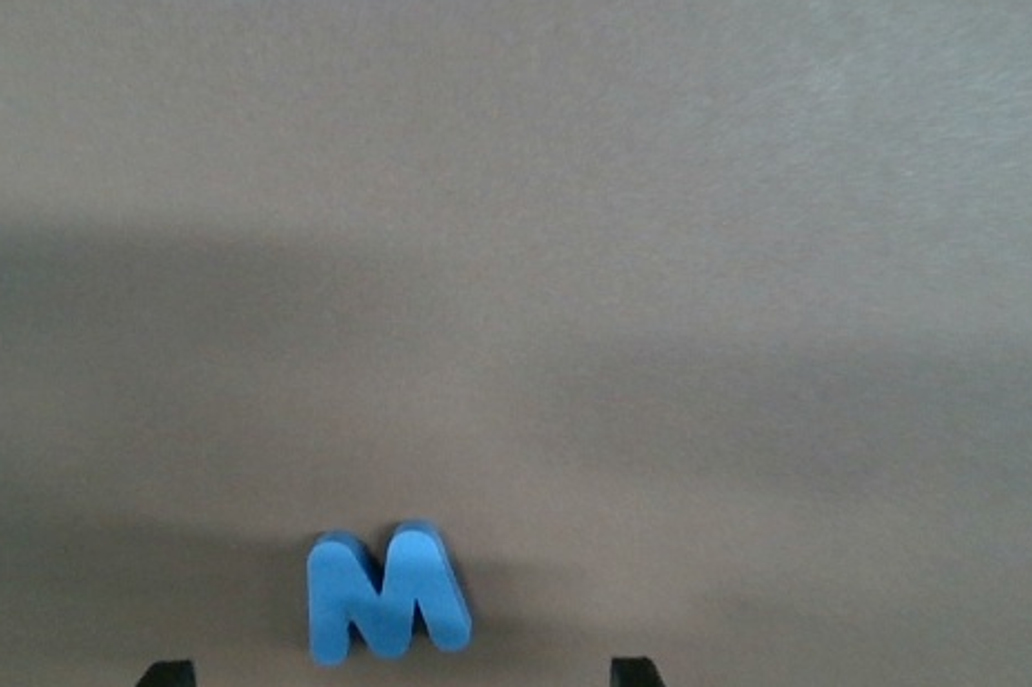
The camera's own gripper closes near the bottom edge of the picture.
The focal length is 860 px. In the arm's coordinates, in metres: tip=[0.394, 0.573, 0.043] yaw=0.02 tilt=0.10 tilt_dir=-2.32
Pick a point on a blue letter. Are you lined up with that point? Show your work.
Blue letter: at (350, 590)
Spot straight below the gripper: (423, 600)
Gap right in the image: about -0.017 m
Gap up in the image: about 0.001 m
Image right, in the arm's axes = (cos(yaw), sin(yaw)) = (cos(0.02), sin(0.02)) = (1.000, 0.020)
Image up, in the arm's axes = (-sin(yaw), cos(yaw)) = (-0.020, 1.000)
Move = gap right * image right + gap up * image up = -0.017 * (1.000, 0.020) + 0.001 * (-0.020, 1.000) = (-0.017, 0.001) m
Goal = tip + move = (0.394, 0.573) + (-0.017, 0.001) = (0.377, 0.574) m
Length of the move = sqrt((-0.017)^2 + 0.001^2) = 0.017 m
Lined up (within 0.02 m)? 0.017 < 0.02, so yes
